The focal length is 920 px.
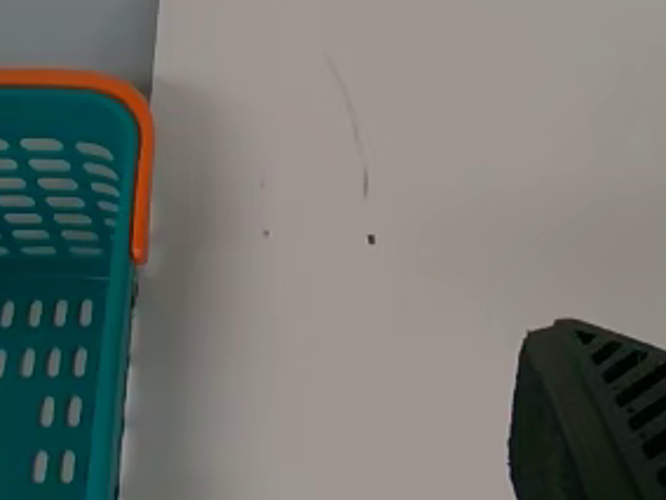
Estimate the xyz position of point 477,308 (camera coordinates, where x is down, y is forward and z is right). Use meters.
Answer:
(0.031, 0.479, 0.075)

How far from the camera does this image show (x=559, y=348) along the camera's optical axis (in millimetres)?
112

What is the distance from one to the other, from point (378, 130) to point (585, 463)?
17.55 inches

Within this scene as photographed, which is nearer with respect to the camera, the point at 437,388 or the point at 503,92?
the point at 437,388

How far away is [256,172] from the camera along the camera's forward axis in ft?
1.700

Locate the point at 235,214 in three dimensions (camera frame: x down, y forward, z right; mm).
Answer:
(-19, 506, -54)

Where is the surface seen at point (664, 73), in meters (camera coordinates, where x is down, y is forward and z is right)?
(-0.104, 0.546, 0.197)

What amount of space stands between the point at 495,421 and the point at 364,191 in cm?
14.6

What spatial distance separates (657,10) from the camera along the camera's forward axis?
569 mm

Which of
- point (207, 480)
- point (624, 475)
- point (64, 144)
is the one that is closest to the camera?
point (624, 475)

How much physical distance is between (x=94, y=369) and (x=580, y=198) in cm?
31.9

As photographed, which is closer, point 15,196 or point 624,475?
point 624,475

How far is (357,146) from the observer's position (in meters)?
0.525

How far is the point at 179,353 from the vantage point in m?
0.469

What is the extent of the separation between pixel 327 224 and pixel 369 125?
6.9cm

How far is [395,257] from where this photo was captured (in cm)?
49.3

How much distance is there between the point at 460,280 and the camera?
1.594 feet

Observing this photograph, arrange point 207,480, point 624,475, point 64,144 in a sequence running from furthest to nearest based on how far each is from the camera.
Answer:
point 64,144 > point 207,480 > point 624,475

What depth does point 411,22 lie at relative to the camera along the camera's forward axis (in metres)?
0.566

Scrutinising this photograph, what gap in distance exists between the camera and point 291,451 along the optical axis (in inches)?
17.50

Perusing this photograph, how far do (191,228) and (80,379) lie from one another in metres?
0.150

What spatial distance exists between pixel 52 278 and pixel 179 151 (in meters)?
0.157

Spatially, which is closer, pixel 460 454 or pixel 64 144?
pixel 460 454
